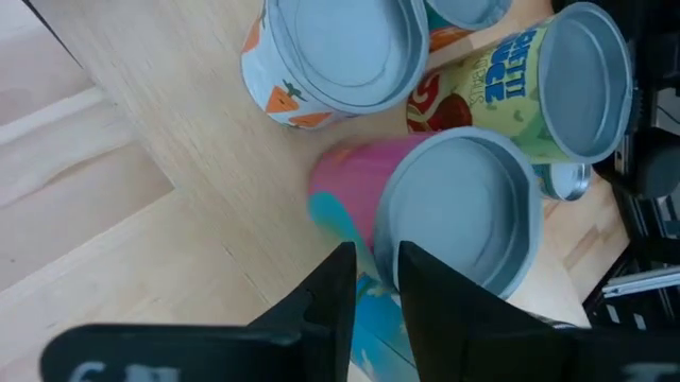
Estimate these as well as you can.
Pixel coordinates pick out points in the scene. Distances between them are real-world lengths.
how far the spot at (216, 201) from the spot at (39, 148) 18 centimeters.
Determine whether the spot at (248, 120) is located at a distance greater than 30 centimeters from the camera. No.
What's the distance to the spot at (84, 200) from the camera position? 25 centimeters.
Tell me if the spot at (55, 344) is farther away than the spot at (121, 290). No.
